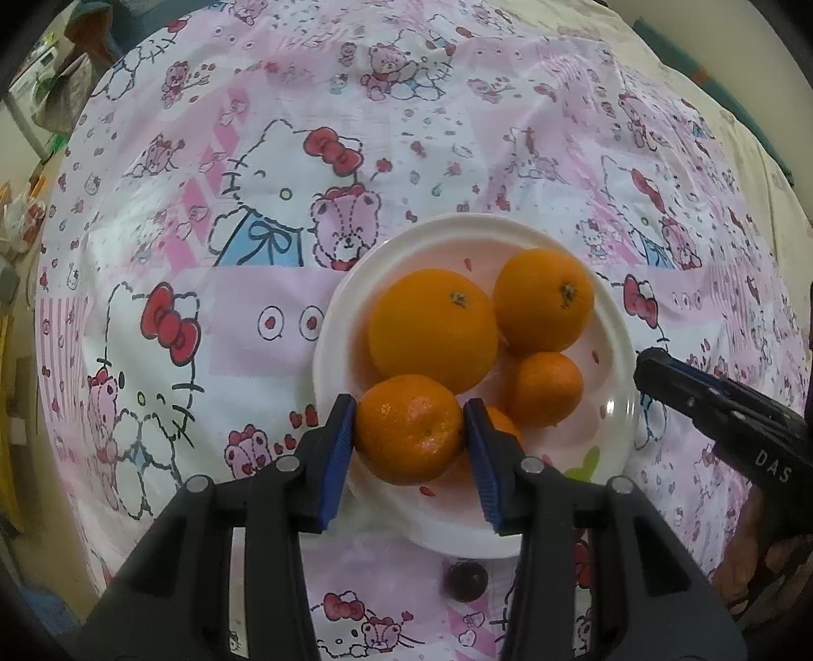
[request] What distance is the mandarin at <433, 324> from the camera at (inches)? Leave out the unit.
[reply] 5.1
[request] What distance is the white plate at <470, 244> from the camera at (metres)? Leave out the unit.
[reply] 0.186
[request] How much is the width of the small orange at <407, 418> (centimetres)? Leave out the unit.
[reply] 3.8
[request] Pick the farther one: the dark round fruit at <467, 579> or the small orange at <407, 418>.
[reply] dark round fruit
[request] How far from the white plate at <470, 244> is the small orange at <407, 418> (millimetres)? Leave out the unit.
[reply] 124
